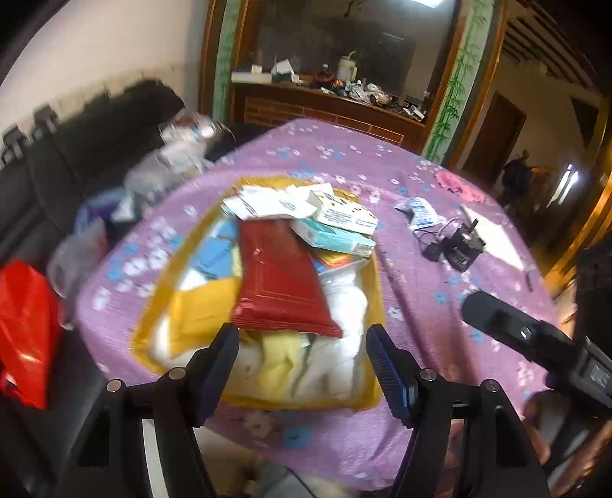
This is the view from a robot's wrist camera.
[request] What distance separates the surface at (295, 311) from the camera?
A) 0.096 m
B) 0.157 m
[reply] B)
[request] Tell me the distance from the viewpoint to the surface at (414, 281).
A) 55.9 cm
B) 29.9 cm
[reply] B)
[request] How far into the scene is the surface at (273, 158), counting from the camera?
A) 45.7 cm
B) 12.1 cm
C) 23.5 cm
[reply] A)
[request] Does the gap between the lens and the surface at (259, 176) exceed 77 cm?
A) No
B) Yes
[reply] A)
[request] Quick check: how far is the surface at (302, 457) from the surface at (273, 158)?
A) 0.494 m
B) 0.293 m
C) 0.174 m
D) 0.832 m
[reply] A)
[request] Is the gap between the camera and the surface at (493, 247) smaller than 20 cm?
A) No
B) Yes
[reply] A)
